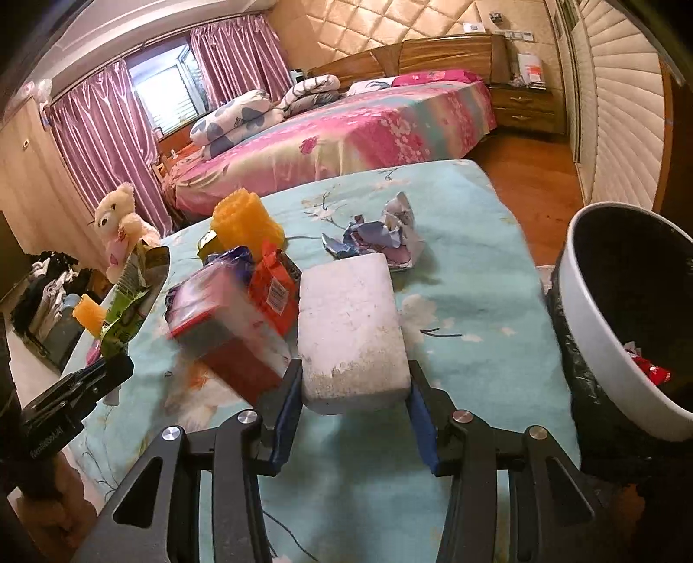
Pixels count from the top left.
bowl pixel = Bowl not found
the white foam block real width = 0.044 m
